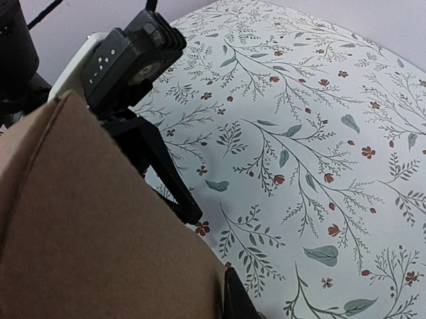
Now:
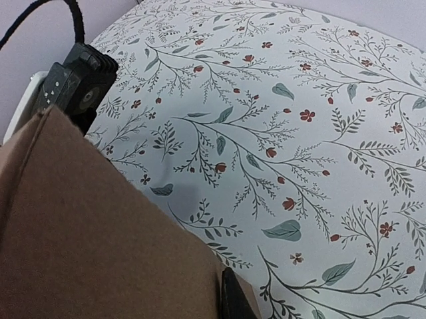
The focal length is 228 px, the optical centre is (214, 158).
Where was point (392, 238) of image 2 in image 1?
[414, 288]
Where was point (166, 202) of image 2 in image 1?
[218, 198]
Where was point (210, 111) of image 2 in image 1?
[279, 123]
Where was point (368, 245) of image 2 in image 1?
[392, 288]
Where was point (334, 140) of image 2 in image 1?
[387, 182]
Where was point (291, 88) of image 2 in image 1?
[359, 122]
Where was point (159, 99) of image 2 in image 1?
[231, 98]
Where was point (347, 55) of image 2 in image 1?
[414, 104]
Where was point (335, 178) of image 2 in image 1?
[380, 218]
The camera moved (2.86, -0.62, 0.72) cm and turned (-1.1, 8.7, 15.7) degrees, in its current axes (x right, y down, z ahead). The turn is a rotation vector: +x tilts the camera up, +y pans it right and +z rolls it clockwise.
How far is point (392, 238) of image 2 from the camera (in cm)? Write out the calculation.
Match in image 1: (414, 288)
Lens distortion: too large to triangulate
Depth: about 15.0 cm
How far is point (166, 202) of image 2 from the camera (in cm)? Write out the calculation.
Match in image 1: (218, 198)
Lens distortion: small
Corrected for the turn = (218, 198) rotated by (1.1, -8.7, -15.7) degrees = (194, 196)
Disparity in x = 194 - 166 = 28 px
Pixels from centre = 194 - 214 = -20 px
Depth = (focal length * move right - pixels from centre * move ahead) / disparity = (228 * 2.86 - (-20) * 0.72) / 28 = (652.08 - (-14.4)) / 28 = 666.48 / 28 = 23.8 cm
